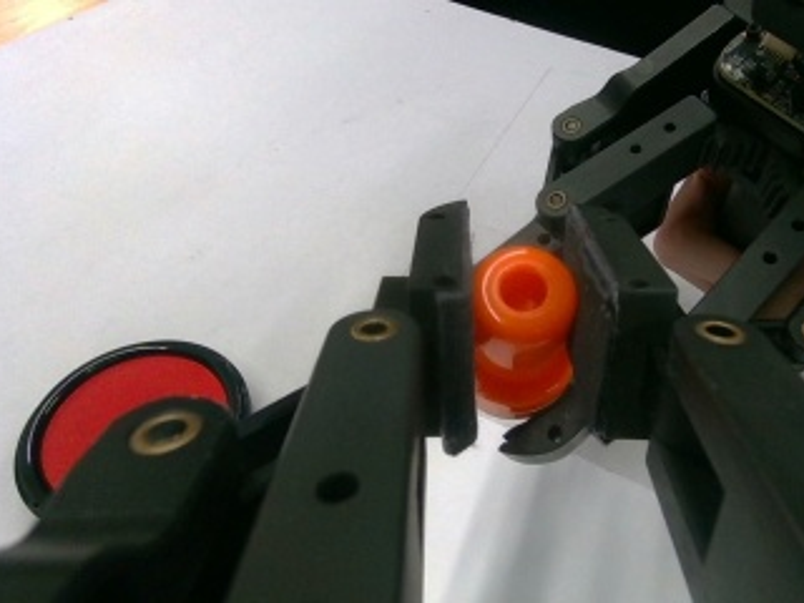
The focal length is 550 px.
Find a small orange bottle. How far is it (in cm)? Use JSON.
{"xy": [521, 280], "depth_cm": 10.2}
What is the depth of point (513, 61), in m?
0.40
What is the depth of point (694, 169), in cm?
14.4
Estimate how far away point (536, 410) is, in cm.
10.5
